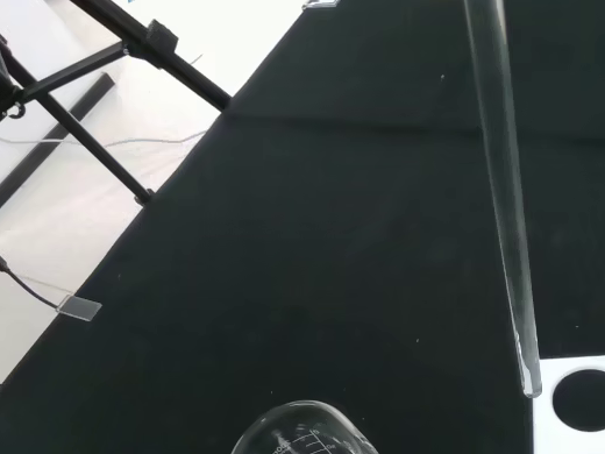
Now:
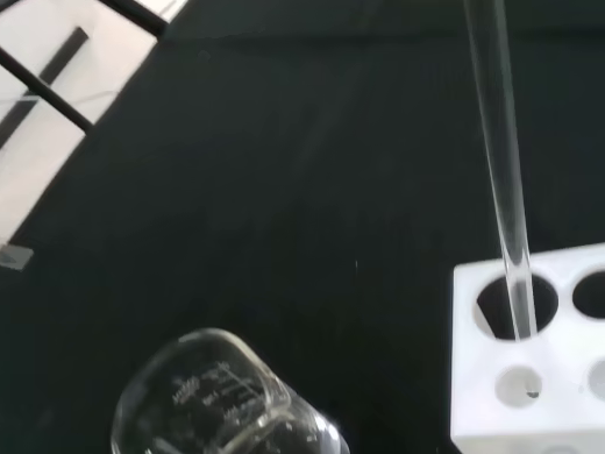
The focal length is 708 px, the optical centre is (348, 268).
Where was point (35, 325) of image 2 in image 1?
[105, 375]
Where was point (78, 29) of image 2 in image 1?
[105, 75]
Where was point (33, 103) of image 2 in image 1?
[55, 144]
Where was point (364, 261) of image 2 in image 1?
[424, 338]
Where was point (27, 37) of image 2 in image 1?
hidden
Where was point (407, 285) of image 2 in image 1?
[465, 364]
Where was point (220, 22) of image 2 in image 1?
[282, 103]
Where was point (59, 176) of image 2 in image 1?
[127, 235]
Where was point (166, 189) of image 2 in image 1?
[232, 255]
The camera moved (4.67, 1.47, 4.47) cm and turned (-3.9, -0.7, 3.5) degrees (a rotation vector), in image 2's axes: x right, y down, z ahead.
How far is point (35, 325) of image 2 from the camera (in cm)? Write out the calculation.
In image 1: (105, 375)
Lens distortion: small
Without the rotation = (105, 375) rotated by (3.9, 0.7, -3.5) degrees = (122, 340)
Shift in x = 122 - 35 = 87 px
Pixels from centre = 122 - 348 = -226 px
Depth = (focal length * move right - pixels from centre * move ahead) / shift = (708 * 4.67 - (-226) * 4.47) / 87 = (3306.36 - (-1010.22)) / 87 = 4316.58 / 87 = 49.6 cm
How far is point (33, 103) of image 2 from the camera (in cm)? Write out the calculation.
In image 1: (55, 144)
Lens distortion: small
Without the rotation = (55, 144) rotated by (3.9, 0.7, -3.5) degrees = (53, 113)
Shift in x = 53 - 33 = 20 px
Pixels from centre = 53 - 348 = -295 px
Depth = (focal length * move right - pixels from centre * move ahead) / shift = (708 * 4.67 - (-295) * 4.47) / 20 = (3306.36 - (-1318.65)) / 20 = 4625.01 / 20 = 231.3 cm
